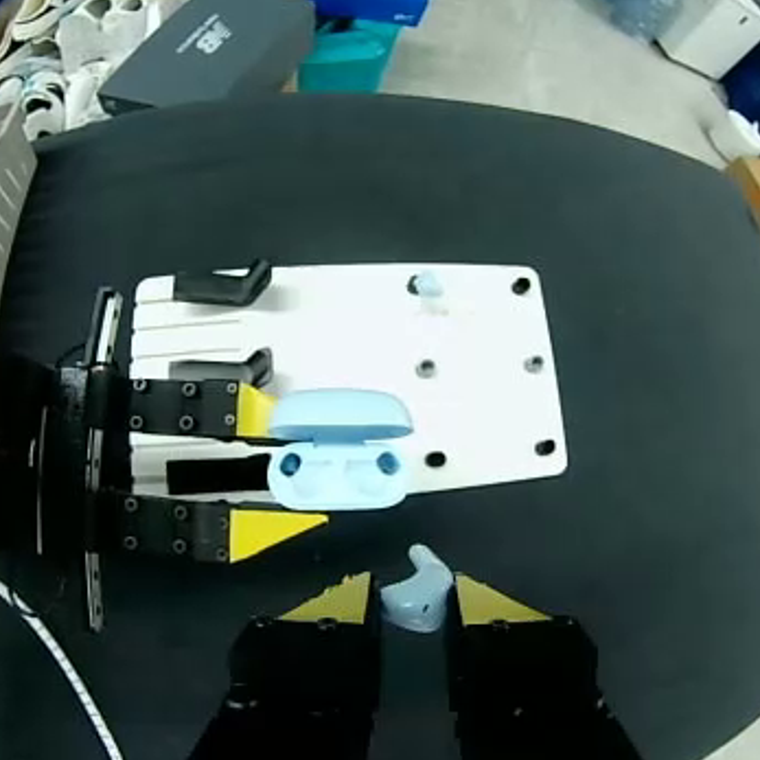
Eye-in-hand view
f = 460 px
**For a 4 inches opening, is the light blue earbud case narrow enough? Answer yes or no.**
yes

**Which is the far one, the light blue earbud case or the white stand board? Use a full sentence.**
Given the light blue earbud case and the white stand board, the farther one from the lens is the white stand board.

